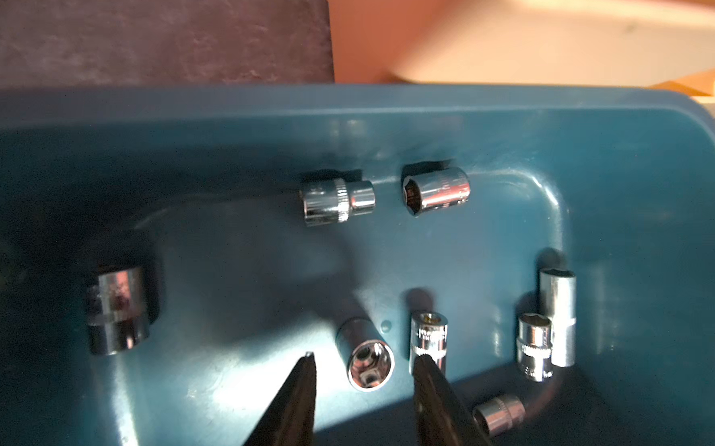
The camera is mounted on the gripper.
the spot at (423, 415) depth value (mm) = 83
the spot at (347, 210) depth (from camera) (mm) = 108
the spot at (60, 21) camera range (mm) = 92
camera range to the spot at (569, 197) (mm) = 152
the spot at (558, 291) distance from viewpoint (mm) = 143
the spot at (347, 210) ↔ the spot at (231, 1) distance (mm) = 88
